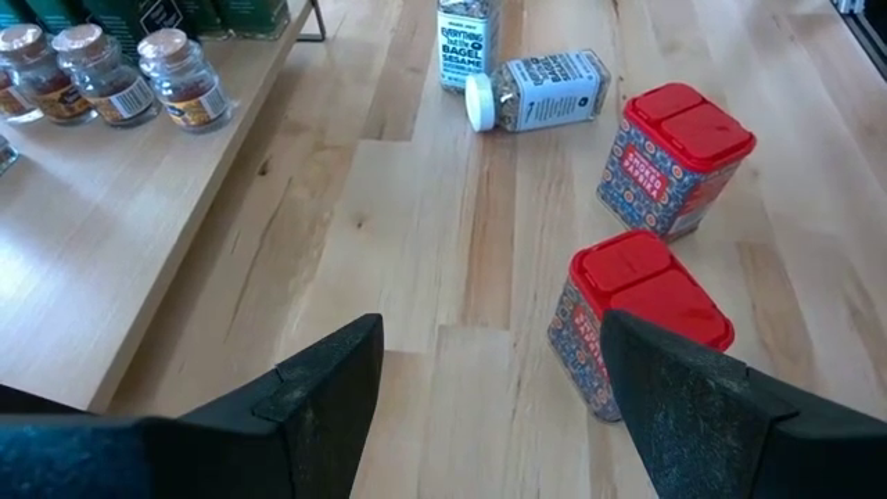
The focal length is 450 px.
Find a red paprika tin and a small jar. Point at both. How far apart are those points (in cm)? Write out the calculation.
Red paprika tin: at (682, 146), depth ≈ 24.7 cm
Small jar: at (186, 83), depth ≈ 29.3 cm
Offset in the image plane ≈ 30.6 cm
Depth offset = 29.3 - 24.7 = 4.6 cm
Straight-line distance = √(offset in the image plane² + depth offset²) = √(30.6² + 4.6²) = 30.9 cm
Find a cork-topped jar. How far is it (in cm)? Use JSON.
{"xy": [42, 81], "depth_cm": 30.3}
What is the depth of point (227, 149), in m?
0.314
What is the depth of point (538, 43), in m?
0.445
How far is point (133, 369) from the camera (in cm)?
27.1
